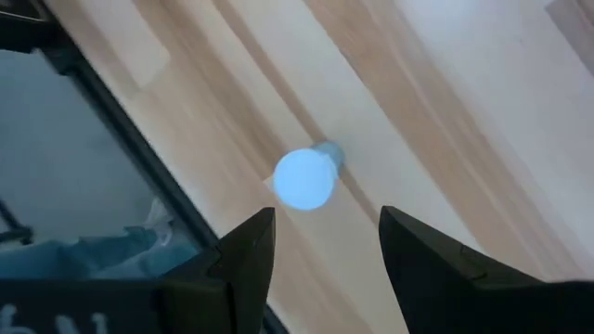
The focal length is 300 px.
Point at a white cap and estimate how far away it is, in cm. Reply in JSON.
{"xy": [304, 178], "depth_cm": 12.4}
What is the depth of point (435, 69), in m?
0.161
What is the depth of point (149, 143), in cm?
21.3
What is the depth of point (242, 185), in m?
0.202
